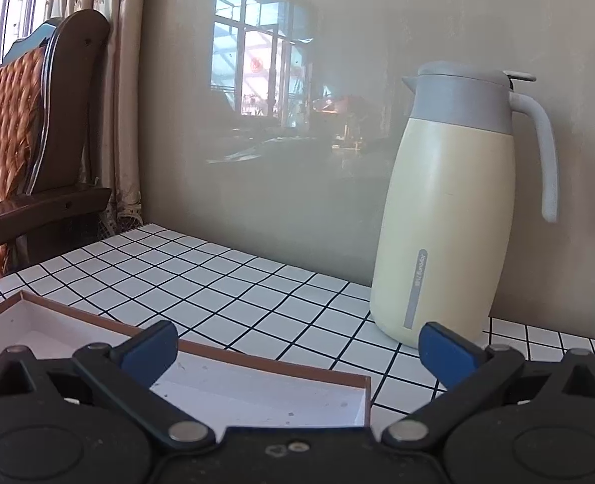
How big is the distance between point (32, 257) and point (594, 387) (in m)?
0.700

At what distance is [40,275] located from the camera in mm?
427

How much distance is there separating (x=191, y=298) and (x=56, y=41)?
51.2cm

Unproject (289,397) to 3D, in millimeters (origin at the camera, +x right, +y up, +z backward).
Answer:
(-6, -114, -258)

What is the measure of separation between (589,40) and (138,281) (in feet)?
2.108

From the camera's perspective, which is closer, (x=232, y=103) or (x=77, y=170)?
(x=232, y=103)

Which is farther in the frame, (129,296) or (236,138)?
(236,138)

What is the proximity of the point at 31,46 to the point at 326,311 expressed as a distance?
851mm

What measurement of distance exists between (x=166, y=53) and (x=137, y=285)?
1.399ft

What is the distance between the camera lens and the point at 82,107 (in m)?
0.575

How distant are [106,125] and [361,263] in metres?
0.524

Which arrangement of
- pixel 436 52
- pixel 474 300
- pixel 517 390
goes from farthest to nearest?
pixel 436 52
pixel 474 300
pixel 517 390

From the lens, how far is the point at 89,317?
28.2 centimetres

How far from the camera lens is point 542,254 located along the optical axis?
39.4 centimetres

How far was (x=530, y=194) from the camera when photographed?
38.6 cm

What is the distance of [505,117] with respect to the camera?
28.5cm

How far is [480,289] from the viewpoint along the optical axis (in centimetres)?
32.6

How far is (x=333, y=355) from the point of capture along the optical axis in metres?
0.346

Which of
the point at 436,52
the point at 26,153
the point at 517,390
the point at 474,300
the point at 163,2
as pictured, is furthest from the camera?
the point at 163,2

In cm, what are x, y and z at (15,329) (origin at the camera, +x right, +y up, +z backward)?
(-27.7, -8.7, -28.4)

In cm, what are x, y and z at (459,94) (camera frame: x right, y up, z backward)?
(14.0, 12.7, -28.4)

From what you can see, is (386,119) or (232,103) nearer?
(386,119)

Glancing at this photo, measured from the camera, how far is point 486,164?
0.291 meters
